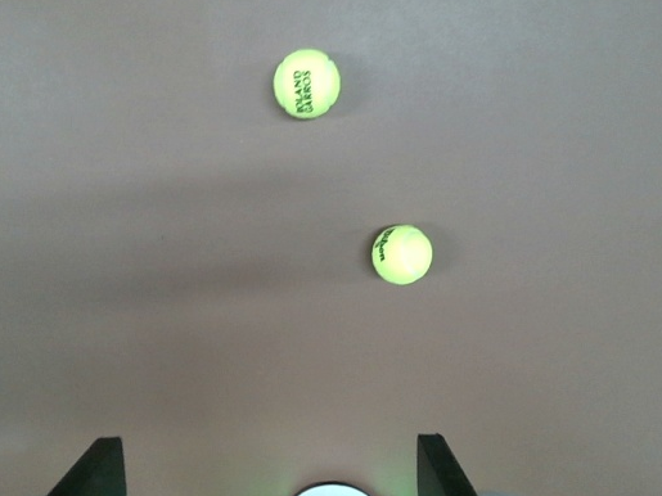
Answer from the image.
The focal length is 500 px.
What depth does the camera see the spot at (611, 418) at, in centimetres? 69.0 centimetres
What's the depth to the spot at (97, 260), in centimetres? 60.9 centimetres
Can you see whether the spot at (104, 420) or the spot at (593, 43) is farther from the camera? the spot at (104, 420)
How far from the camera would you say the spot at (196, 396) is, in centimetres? 66.9 centimetres
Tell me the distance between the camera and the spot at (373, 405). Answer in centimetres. 67.8 centimetres
